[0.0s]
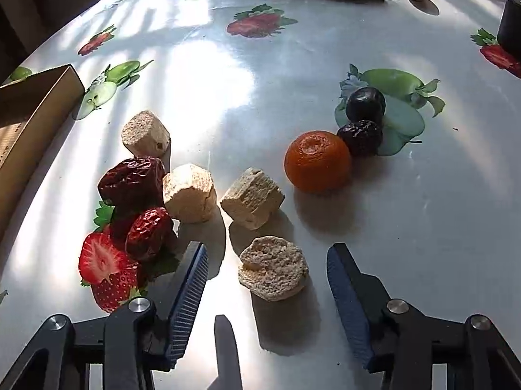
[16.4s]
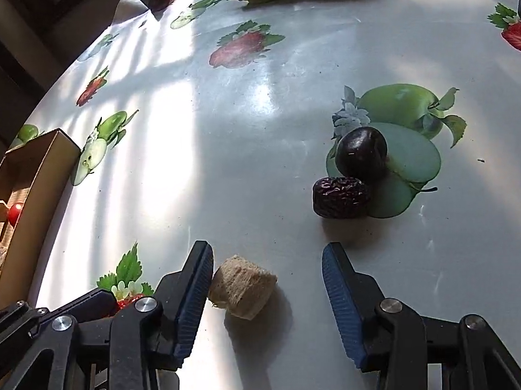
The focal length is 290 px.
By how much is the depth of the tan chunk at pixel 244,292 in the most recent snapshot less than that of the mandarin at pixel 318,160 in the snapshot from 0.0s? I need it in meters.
0.026 m.
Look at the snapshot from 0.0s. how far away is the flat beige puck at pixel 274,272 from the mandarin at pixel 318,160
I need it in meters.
Approx. 0.056 m.
